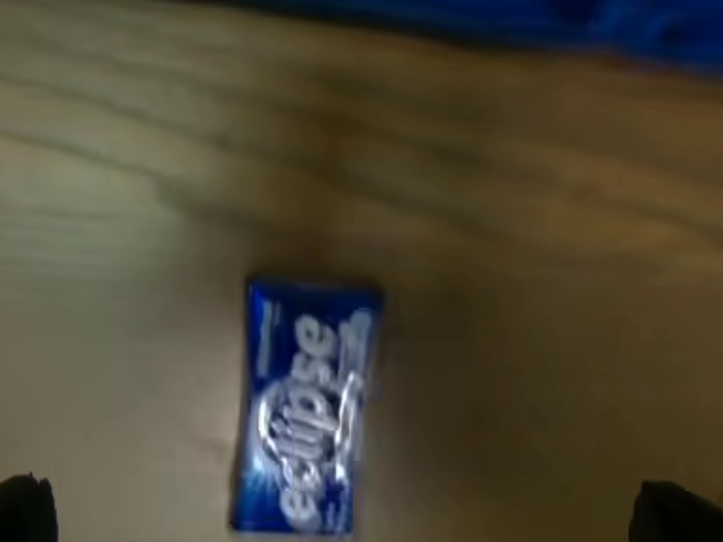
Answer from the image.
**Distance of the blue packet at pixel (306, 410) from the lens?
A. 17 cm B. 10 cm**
A.

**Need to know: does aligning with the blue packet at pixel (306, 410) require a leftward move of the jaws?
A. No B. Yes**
B.

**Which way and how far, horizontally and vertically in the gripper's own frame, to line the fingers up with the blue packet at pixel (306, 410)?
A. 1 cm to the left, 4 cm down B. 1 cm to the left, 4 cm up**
A.

